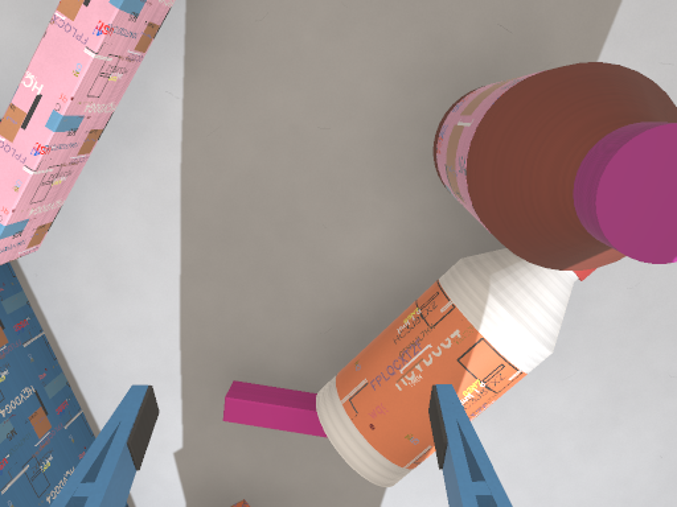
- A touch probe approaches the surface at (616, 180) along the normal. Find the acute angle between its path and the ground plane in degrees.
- about 90°
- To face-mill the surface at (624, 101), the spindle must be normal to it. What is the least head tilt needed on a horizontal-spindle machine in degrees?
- about 30°
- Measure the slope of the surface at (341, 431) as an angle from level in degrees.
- about 36°
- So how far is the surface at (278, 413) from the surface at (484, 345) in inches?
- about 5 inches
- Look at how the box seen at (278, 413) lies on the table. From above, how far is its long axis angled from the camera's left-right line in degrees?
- about 8°
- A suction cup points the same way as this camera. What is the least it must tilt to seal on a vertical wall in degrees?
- about 75°
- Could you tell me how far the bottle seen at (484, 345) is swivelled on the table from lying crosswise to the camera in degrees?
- about 47°
